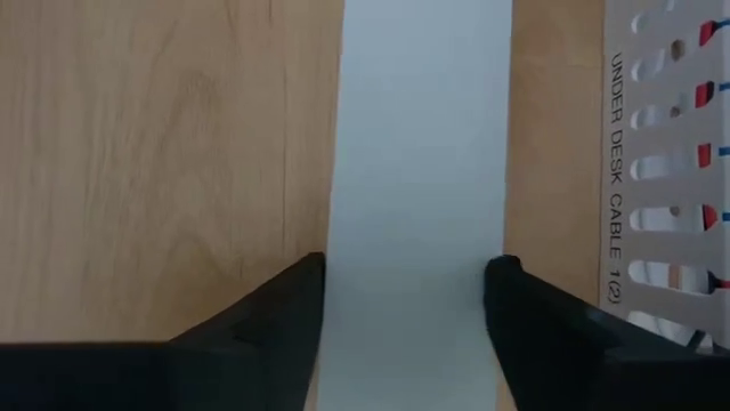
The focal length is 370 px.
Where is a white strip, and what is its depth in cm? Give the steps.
Location: (416, 217)
Edge pixels: (331, 201), (504, 209)
Apparent size = √((504 - 331)² + (209 - 201)²) = 173 px
Actual size ≈ 4.8 cm
Distance = focal length · actual size / apparent size = 370 · 4.8 / 173 = 10.3 cm
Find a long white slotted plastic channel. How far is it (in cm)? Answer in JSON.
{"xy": [663, 252], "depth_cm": 9.7}
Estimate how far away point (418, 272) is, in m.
0.102
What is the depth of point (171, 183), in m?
0.111
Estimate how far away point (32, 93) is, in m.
0.110
